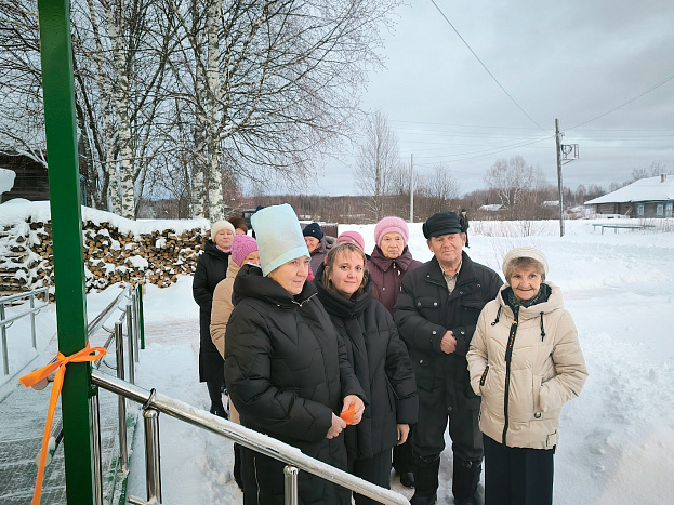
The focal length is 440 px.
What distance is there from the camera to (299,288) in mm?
1828

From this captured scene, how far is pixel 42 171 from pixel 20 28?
1.46 m

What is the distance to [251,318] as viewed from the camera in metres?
1.68

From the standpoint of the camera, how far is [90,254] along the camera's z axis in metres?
8.99

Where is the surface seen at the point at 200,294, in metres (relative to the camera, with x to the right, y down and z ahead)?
(-1.22, 0.38, 3.93)

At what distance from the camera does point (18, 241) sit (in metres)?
7.41

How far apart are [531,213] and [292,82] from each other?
91.7 ft

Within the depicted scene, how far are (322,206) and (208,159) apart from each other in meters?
18.0

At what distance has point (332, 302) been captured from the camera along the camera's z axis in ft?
6.96

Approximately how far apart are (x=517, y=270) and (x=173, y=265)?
914 centimetres

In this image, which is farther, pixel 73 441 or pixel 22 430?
pixel 22 430

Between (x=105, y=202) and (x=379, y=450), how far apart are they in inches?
538

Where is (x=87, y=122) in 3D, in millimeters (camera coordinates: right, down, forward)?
(-5608, -2911, 9799)

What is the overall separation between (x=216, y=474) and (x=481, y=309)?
2038 mm

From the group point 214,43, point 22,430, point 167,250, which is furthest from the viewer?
point 167,250

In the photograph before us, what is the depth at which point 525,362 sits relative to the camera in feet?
7.14

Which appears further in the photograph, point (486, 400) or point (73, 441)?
point (486, 400)

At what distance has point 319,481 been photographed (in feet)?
5.65

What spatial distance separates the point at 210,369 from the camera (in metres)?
3.61

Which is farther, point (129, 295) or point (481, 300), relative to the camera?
point (129, 295)

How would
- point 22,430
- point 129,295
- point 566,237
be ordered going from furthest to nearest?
point 566,237
point 129,295
point 22,430

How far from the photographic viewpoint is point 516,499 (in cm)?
222

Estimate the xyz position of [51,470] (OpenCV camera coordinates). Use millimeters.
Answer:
(-1439, 1101, 2197)
